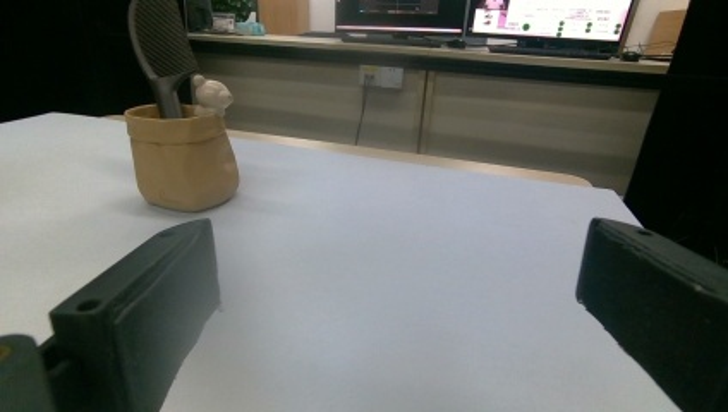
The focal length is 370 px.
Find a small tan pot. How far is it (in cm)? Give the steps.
Location: (186, 167)
Edges: (177, 119), (193, 210)
Span in the image = sqrt((193 - 177)**2 + (210 - 119)**2) = 92 px
Real span ~ 7.4 cm
Distance from the camera = focal length * real span / span in the image = 370 * 7.4 / 92 = 29.8 cm
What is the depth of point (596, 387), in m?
0.174
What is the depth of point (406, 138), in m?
1.578
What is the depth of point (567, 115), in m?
1.329
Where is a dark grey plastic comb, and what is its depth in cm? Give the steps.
Location: (160, 42)
Edges: (142, 64), (189, 48)
Span in the image = sqrt((189 - 142)**2 + (64 - 48)**2) = 50 px
Real span ~ 4.3 cm
Distance from the camera = focal length * real span / span in the image = 370 * 4.3 / 50 = 31.8 cm
